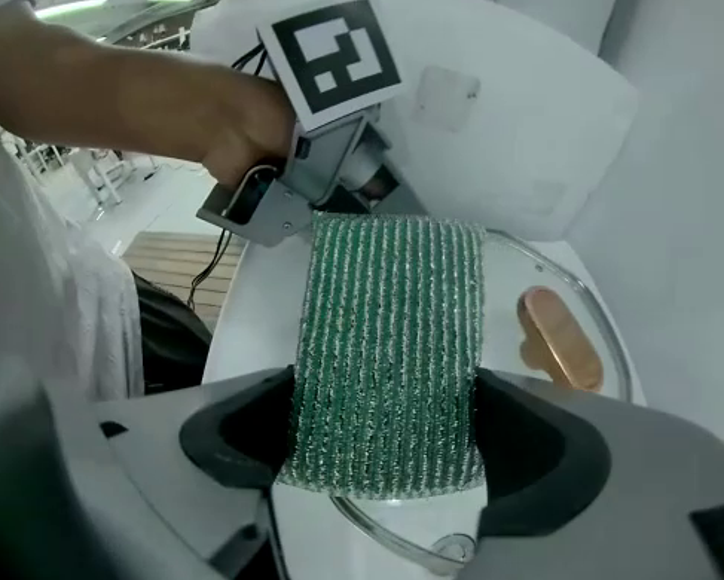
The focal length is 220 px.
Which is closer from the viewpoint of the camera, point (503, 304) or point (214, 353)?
point (214, 353)

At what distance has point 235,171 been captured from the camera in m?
0.116

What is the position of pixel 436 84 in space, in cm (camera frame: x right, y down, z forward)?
(6.4, -18.3, 14.4)

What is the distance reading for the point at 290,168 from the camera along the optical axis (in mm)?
106

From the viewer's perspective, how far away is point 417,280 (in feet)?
0.286

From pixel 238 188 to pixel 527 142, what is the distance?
0.282 meters

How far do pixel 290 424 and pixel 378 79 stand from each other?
0.514 ft

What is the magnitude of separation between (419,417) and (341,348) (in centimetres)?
3.7

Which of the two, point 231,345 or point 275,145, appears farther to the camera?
point 231,345

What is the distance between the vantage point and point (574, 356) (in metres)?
0.097

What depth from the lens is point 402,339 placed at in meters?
0.081

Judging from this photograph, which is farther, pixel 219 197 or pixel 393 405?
pixel 219 197

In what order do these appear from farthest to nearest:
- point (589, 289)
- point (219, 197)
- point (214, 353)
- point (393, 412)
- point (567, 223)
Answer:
point (567, 223), point (589, 289), point (214, 353), point (219, 197), point (393, 412)

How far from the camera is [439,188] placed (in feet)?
0.776

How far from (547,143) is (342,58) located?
0.247 metres

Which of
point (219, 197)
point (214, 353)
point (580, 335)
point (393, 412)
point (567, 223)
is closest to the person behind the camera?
point (393, 412)

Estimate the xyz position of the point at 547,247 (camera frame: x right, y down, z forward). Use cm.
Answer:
(24.3, -4.9, 23.5)

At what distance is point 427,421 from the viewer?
7.3 centimetres

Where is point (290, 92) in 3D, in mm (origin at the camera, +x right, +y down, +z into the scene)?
(-36, -89, 79)

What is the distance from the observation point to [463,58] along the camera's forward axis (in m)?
0.121

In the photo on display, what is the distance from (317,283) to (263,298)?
119 millimetres

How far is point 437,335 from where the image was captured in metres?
0.081
